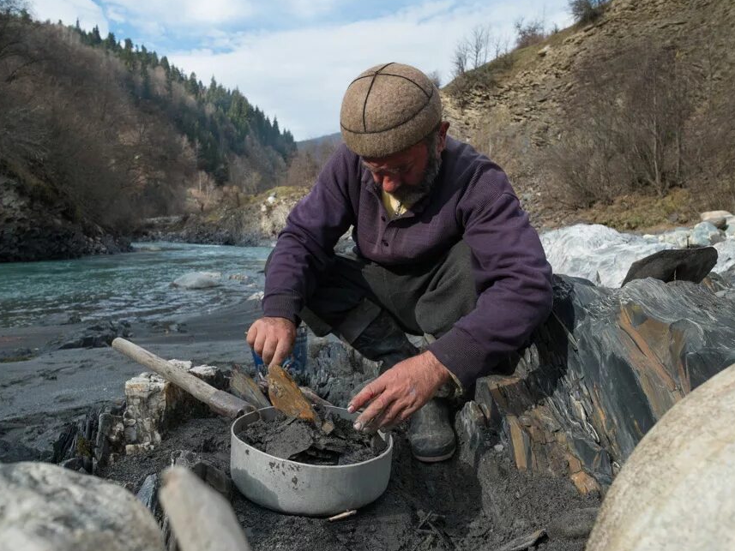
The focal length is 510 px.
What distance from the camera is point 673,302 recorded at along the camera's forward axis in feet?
7.04

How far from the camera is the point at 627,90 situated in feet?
43.6

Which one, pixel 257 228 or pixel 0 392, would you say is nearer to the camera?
pixel 0 392

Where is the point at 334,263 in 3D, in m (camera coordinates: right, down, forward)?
(-0.20, -0.07, 2.96)

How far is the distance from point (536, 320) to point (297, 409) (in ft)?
3.39

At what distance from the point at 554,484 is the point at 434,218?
4.10ft

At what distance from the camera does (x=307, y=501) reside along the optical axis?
175cm

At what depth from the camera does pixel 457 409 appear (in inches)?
100

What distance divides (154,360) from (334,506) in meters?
1.44

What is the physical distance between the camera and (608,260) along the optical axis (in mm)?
5588

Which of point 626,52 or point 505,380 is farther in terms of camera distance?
point 626,52

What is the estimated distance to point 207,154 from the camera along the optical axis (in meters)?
72.2

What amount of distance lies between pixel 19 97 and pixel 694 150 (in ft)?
80.4

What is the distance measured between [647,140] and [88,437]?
44.8 ft

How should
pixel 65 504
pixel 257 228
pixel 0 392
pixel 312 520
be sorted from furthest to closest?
pixel 257 228 > pixel 0 392 > pixel 312 520 > pixel 65 504

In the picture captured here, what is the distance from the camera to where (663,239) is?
701cm

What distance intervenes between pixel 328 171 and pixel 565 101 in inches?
750

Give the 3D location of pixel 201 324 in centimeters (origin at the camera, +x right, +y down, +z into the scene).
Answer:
(-225, 66, 681)

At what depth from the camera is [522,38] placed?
102 ft

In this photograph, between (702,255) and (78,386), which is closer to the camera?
(702,255)

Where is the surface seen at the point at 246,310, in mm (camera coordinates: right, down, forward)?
(-1866, 542, 7797)

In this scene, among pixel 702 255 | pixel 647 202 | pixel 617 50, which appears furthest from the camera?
pixel 617 50

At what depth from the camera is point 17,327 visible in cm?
646
